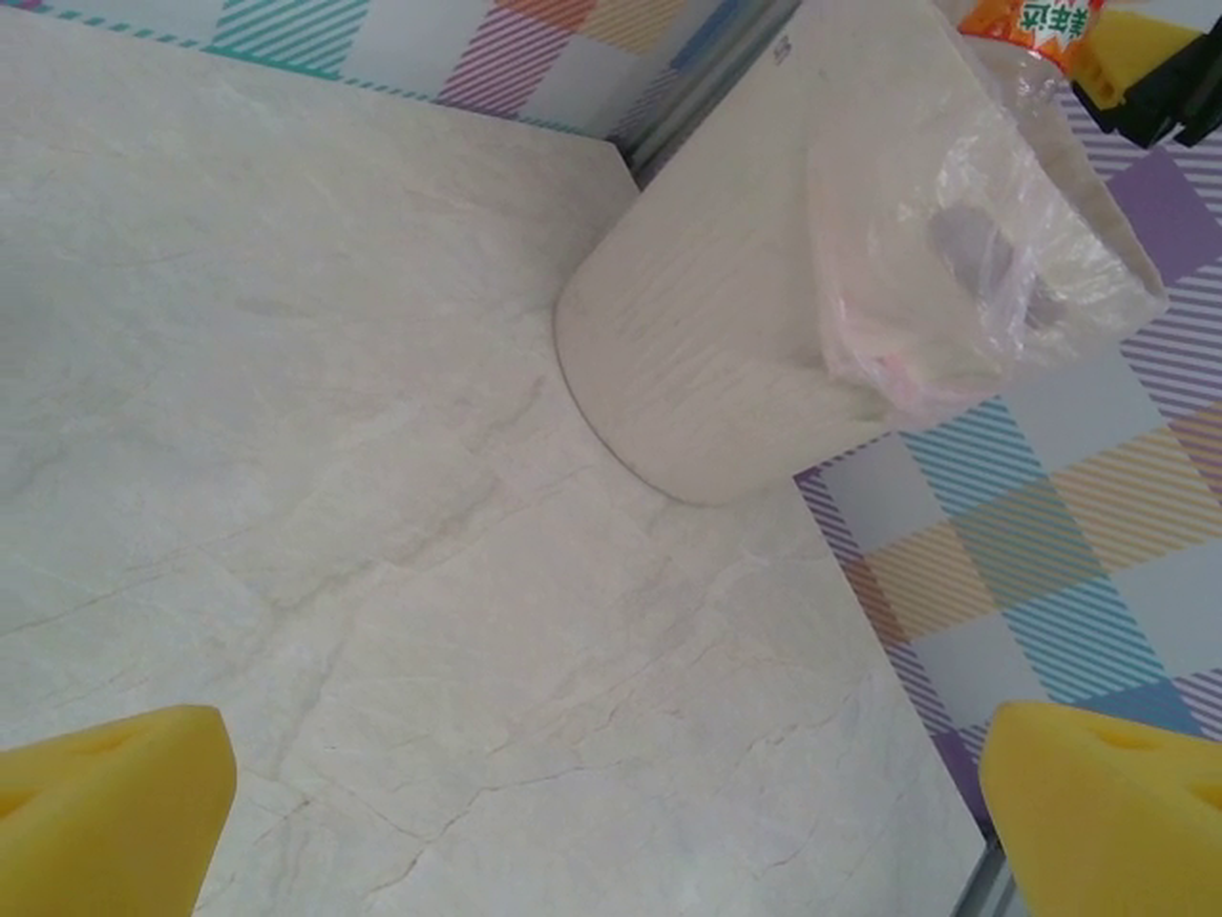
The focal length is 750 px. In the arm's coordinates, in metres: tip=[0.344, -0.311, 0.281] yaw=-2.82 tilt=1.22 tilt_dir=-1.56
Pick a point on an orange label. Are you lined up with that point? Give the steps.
Orange label: pixel (1062, 37)
Where the gripper would land if lowered vertically: below the picture
Error right in the picture ≈ 0.227 m
Error up in the picture ≈ 0.365 m
Picture right, in the arm's axes = (cos(yaw), sin(yaw)) = (cos(-2.82), sin(-2.82)) = (-0.949, -0.316)
Picture up, in the arm's axes = (-sin(yaw), cos(yaw)) = (0.316, -0.949)
Move = error right × picture right + error up × picture up = 0.227 × (-0.949, -0.316) + 0.365 × (0.316, -0.949) = (-0.100, -0.418) m
Goal = tip + move = (0.344, -0.311) + (-0.100, -0.418) = (0.244, -0.729) m
Length of the move = √((-0.100)² + (-0.418)²) = 0.430 m
Lined up (within 0.02 m)? 0.430 ≥ 0.02, so no
